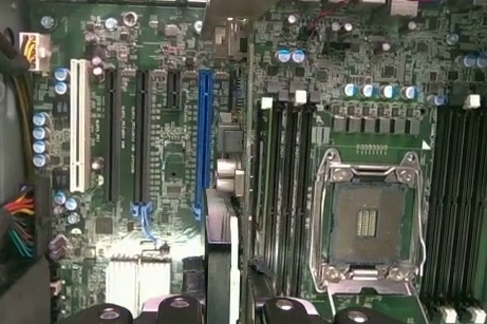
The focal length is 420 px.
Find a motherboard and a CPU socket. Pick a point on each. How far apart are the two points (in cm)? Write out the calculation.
Motherboard: pixel (357, 113), depth ≈ 28.3 cm
CPU socket: pixel (367, 206), depth ≈ 28.8 cm
Gap across the image ≈ 6.5 cm
Depth gap = 28.8 - 28.3 = 0.5 cm
Straight-line distance = √(gap across the image² + depth gap²) = √(6.5² + 0.5²) = 6.5 cm
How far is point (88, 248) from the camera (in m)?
0.29
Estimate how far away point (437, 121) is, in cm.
28.3
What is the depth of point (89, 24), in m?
0.27
